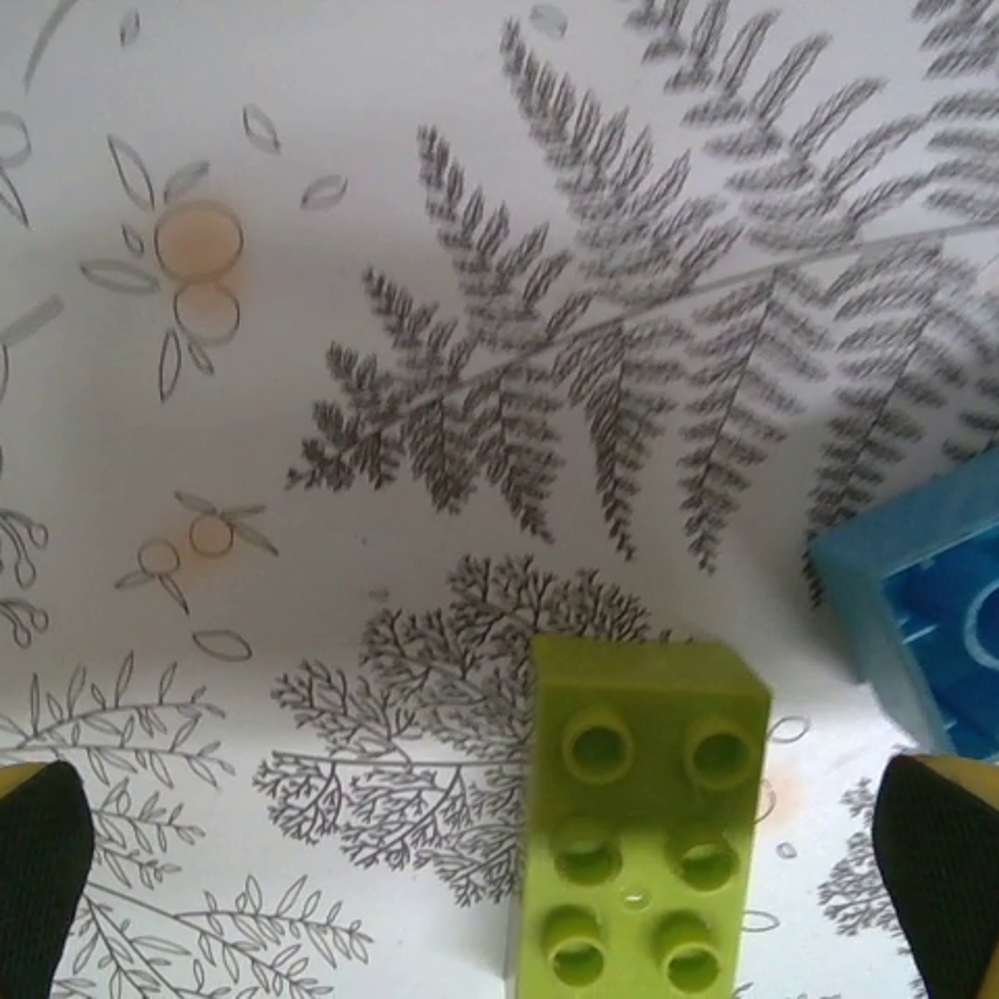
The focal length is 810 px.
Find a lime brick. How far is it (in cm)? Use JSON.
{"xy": [650, 727], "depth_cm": 11.1}
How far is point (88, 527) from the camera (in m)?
0.124
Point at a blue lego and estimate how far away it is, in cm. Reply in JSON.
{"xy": [972, 587], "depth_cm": 10.3}
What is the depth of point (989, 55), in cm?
11.2
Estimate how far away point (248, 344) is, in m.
0.119
